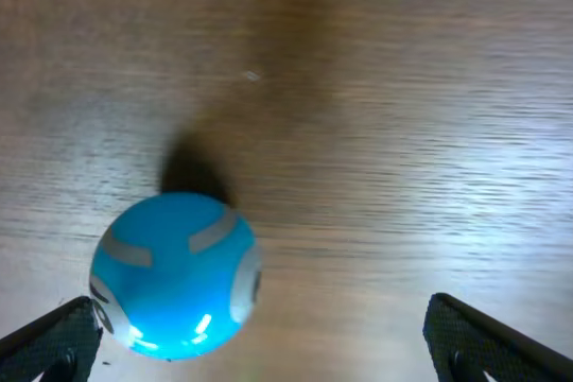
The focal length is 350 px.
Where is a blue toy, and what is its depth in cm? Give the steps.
Pixel: (175, 270)
Opposite edges: (154, 357), (195, 194)
Size in the image = √((195 − 154)² + (357 − 194)²) = 168 px
Physical size ≈ 5.2 cm
Depth = focal length × physical size ÷ size in the image = 350 × 5.2 ÷ 168 = 10.8 cm
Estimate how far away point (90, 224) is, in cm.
16.3
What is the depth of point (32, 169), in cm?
14.5
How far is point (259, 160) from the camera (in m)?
0.130
